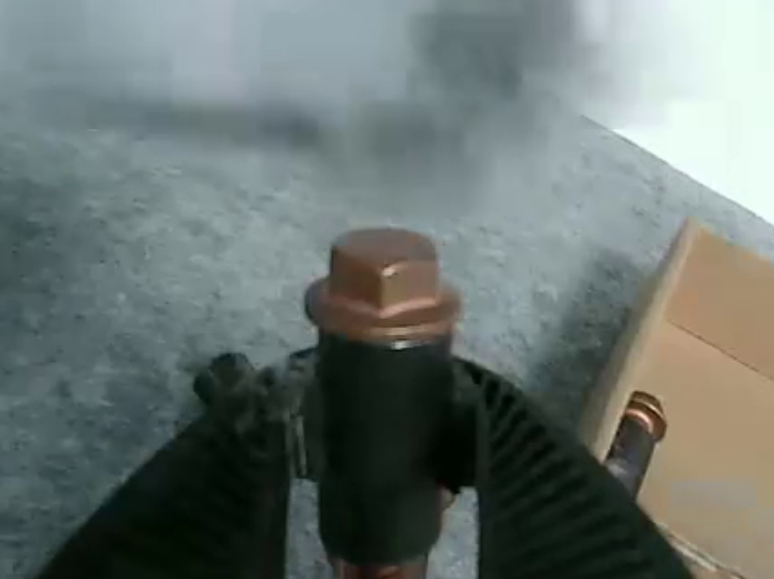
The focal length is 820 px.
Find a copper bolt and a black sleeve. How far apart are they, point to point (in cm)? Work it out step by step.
Copper bolt: pixel (383, 288), depth ≈ 9.7 cm
Black sleeve: pixel (379, 463), depth ≈ 10.5 cm
Gap in the image plane ≈ 2.3 cm
Depth gap = 10.5 - 9.7 = 0.8 cm
Total distance = √(gap in the image plane² + depth gap²) = √(2.3² + 0.8²) = 2.4 cm
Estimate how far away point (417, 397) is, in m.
0.103
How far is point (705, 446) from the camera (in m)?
0.297
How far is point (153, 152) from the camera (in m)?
0.330
